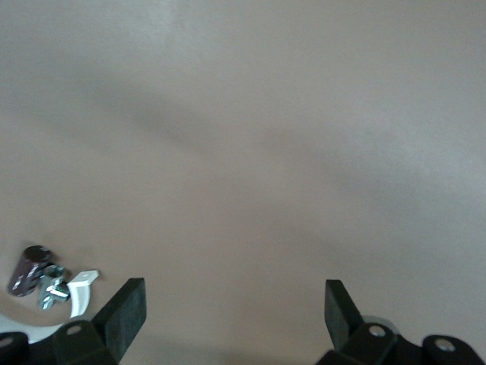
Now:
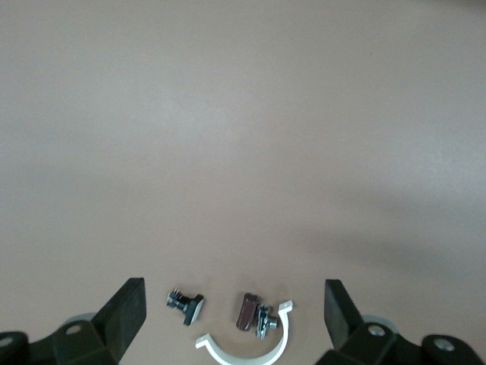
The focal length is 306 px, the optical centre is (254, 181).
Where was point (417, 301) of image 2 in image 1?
[264, 314]
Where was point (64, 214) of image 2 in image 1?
out of view
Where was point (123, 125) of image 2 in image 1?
out of view
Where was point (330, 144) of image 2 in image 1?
[204, 61]
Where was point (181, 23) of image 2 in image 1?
out of view
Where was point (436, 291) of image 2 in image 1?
[291, 308]
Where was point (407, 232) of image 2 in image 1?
[279, 228]
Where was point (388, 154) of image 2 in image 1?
[288, 108]
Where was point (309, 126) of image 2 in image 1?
[176, 18]
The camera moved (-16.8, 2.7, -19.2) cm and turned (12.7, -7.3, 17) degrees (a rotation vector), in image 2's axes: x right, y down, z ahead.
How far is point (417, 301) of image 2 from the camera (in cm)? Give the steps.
Match in image 1: (264, 314)
Lens distortion: small
Corrected for the turn = (264, 314) rotated by (-12.7, 7.3, -17) degrees = (363, 391)
Shift in y = 391 - 301 = 90 px
Pixels from centre = 391 - 181 = 210 px
Depth = (focal length × move down - pixels from centre × move ahead) / shift = (306 × 2.7 - 210 × (-19.2)) / 90 = (826.2 - (-4032)) / 90 = 4858.2 / 90 = 54.0 cm
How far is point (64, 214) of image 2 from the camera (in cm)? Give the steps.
Match in image 1: out of view, so can't triangulate
Depth ≈ 59.1 cm
